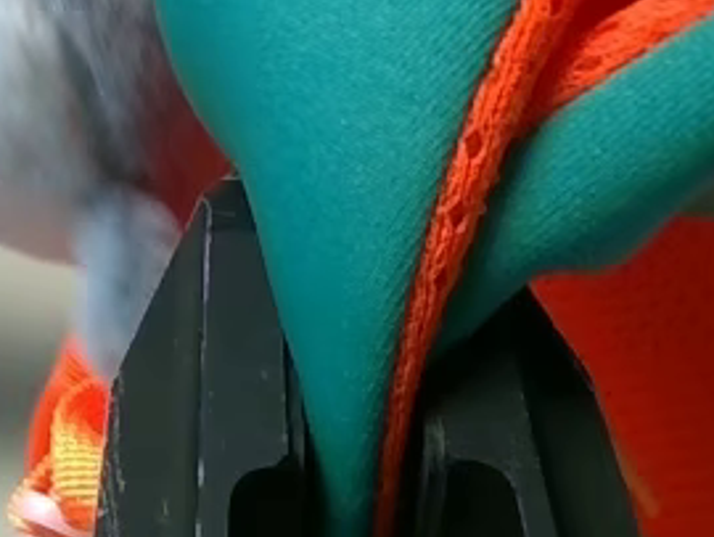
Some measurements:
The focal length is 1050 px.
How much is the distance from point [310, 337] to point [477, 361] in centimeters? 1.6
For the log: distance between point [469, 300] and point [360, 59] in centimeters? 2.3
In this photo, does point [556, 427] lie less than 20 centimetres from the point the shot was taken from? yes
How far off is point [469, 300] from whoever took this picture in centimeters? 9.5
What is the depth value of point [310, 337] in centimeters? 9.5
